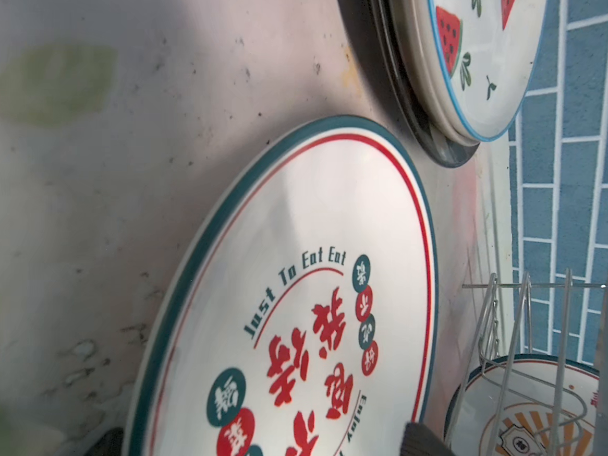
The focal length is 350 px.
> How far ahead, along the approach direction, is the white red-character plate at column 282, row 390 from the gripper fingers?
4.0 centimeters.
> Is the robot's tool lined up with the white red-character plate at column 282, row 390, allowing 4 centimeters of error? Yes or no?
Yes.
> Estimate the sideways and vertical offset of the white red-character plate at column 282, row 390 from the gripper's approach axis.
Right by 0.9 centimeters and down by 2.7 centimeters.
